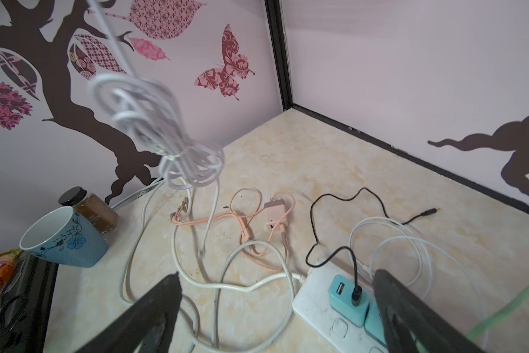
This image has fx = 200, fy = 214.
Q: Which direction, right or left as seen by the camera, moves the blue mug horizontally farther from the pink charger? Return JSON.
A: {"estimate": "left"}
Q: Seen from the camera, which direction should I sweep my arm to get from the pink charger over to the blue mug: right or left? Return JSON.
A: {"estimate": "left"}
